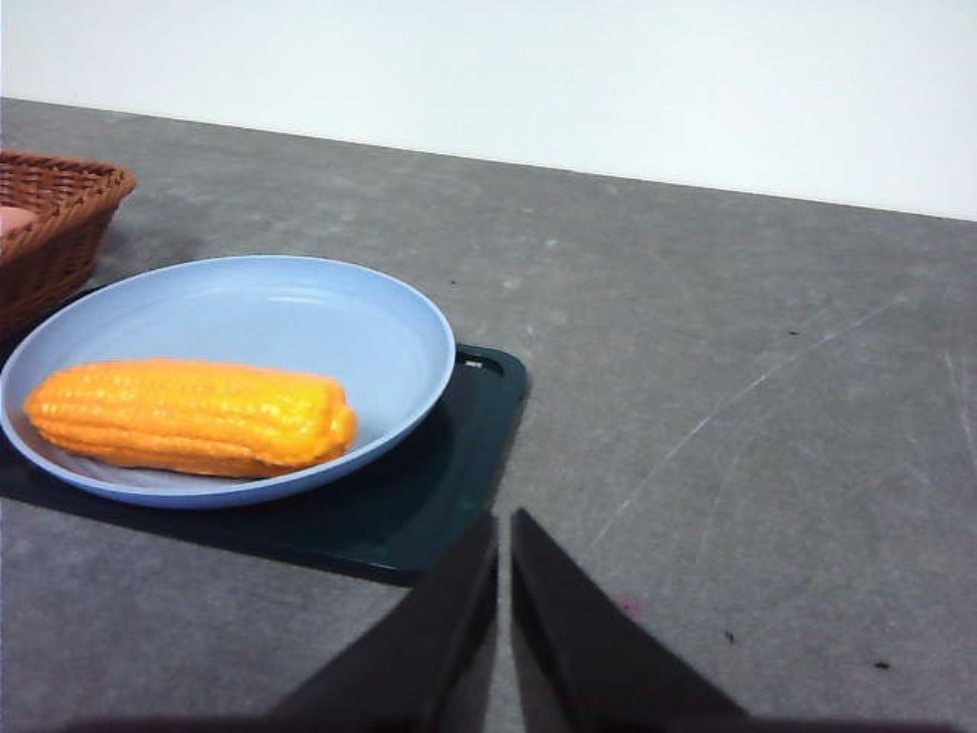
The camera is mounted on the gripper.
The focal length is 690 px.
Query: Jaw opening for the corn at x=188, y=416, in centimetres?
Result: 4.4 centimetres
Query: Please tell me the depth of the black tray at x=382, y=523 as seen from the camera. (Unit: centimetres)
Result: 27.7 centimetres
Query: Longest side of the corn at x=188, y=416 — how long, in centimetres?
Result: 13.2 centimetres
